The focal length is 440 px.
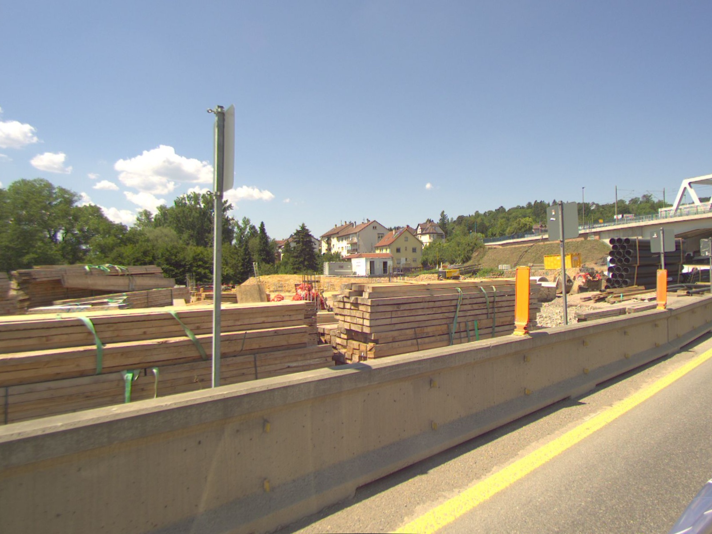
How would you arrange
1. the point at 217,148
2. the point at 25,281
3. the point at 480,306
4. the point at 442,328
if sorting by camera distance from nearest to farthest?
the point at 217,148, the point at 442,328, the point at 480,306, the point at 25,281

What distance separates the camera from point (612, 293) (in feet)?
64.3

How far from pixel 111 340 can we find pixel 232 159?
11.7 ft

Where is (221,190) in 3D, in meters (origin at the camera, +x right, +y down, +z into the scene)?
(-0.91, -0.50, 3.01)

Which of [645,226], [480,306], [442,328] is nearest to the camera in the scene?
[442,328]

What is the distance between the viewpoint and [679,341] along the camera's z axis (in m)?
7.99

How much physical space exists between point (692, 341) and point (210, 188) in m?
10.1

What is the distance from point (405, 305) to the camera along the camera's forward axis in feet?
26.6

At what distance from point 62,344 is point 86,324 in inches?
12.1

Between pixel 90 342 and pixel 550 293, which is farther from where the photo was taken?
pixel 550 293

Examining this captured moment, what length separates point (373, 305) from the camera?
25.2 feet

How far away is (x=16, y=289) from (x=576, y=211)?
1223 centimetres

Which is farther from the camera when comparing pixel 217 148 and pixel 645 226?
pixel 645 226

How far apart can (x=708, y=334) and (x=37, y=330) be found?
12389 millimetres

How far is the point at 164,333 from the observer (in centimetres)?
558

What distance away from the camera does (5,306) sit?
9486 millimetres

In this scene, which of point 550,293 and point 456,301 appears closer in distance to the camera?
point 456,301

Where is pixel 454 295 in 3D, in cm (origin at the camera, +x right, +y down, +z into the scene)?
(199, 55, 883)

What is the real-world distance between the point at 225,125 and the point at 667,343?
26.9 ft

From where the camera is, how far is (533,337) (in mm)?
10356

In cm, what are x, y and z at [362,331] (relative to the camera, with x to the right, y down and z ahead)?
(14, 114, 806)

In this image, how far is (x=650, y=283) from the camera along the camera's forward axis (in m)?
22.4

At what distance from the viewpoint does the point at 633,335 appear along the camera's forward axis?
22.0 ft
